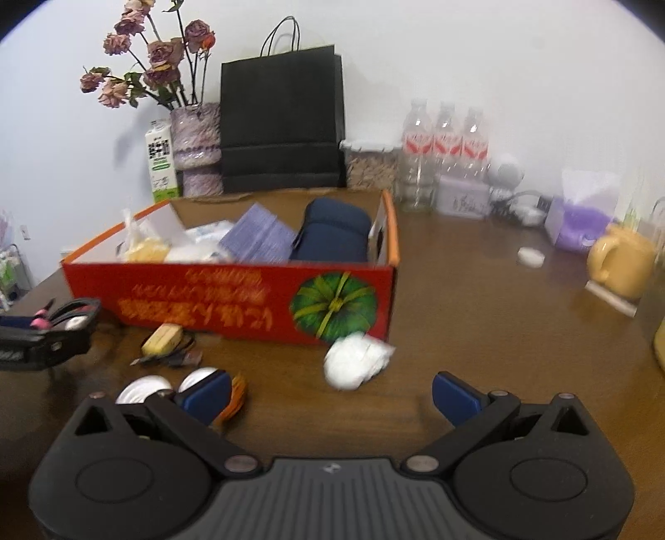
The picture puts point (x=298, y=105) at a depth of 50.2 centimeters.
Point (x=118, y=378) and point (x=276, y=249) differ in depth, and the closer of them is point (x=118, y=378).
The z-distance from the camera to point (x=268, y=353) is 22.8 centimeters.
